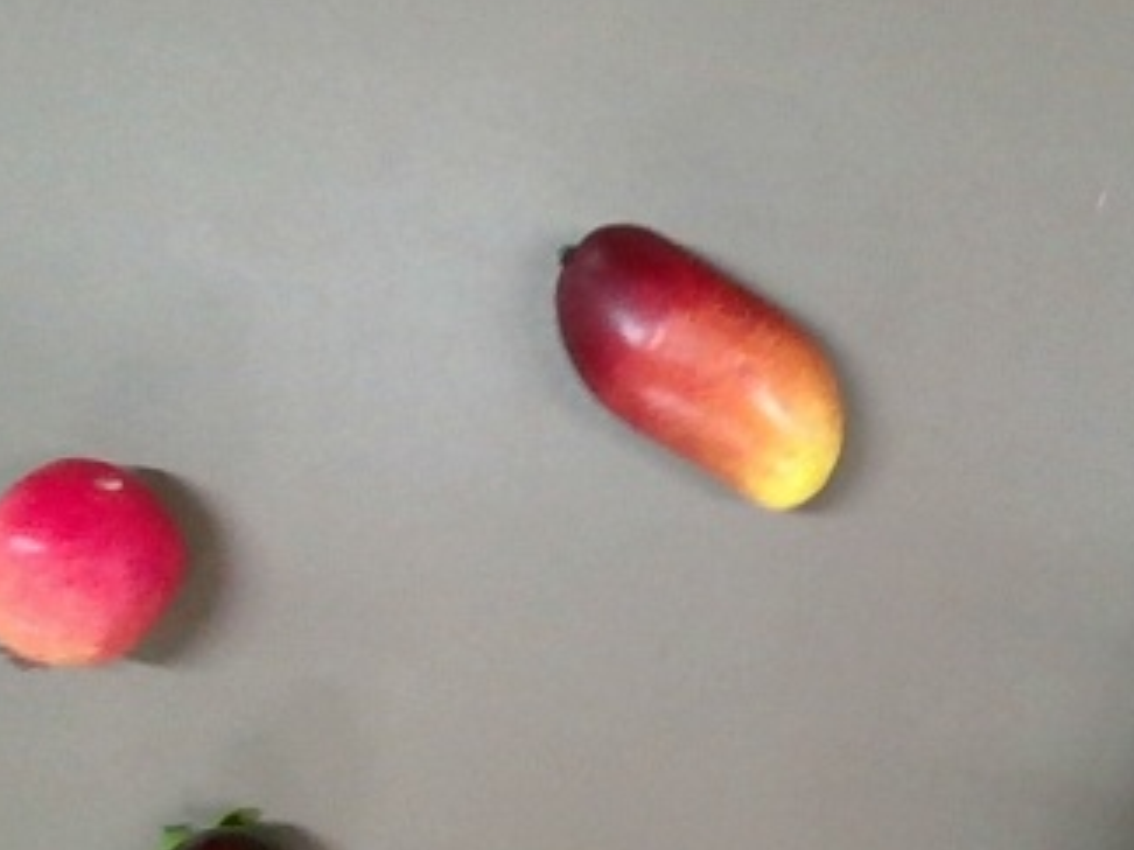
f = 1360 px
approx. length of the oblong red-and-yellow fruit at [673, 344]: 117 mm
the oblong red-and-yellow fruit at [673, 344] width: 60 mm
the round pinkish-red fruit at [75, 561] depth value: 494 mm
